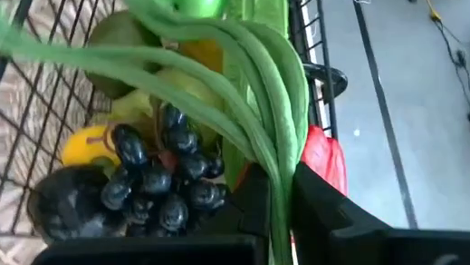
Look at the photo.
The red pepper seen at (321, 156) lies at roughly 19.1 cm from the camera.
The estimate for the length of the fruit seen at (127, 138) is 2.8 cm.
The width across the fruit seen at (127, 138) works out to 1.6 cm.
